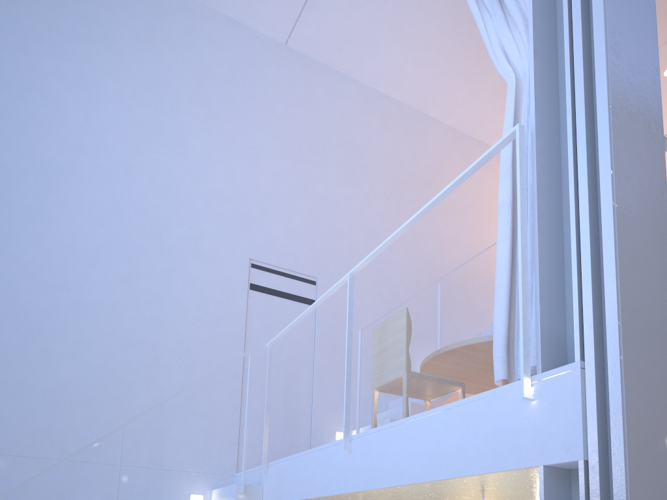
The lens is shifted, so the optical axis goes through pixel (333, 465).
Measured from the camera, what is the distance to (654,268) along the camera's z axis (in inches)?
34.7

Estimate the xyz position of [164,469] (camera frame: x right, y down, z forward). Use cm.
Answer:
(-73, 2, 233)

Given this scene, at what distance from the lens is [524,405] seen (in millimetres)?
971

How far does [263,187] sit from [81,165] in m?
0.84

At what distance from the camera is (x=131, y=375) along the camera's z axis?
231 centimetres

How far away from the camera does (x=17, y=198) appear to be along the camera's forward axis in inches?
85.9

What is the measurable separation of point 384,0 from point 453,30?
0.39m

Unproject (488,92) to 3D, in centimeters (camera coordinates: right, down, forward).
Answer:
(91, -218, 314)

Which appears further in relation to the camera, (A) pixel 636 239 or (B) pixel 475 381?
(B) pixel 475 381

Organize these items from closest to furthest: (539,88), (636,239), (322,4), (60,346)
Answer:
(636,239) → (539,88) → (60,346) → (322,4)

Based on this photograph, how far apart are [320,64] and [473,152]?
111cm

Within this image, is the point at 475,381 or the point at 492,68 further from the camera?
the point at 492,68

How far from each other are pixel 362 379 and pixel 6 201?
1.74 meters

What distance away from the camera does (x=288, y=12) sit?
2707 mm

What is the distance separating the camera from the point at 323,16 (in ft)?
8.92

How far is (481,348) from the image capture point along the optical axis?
1.71 metres

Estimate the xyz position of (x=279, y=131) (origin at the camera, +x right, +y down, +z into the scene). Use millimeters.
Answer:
(-281, -1748, 2802)

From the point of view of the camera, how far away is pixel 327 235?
2866mm

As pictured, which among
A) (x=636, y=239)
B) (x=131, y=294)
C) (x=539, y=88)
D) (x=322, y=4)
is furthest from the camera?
(x=322, y=4)

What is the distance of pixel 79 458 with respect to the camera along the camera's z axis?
2177 millimetres

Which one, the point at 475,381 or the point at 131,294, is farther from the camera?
the point at 131,294

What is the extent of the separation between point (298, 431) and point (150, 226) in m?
1.15

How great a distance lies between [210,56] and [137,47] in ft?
1.17
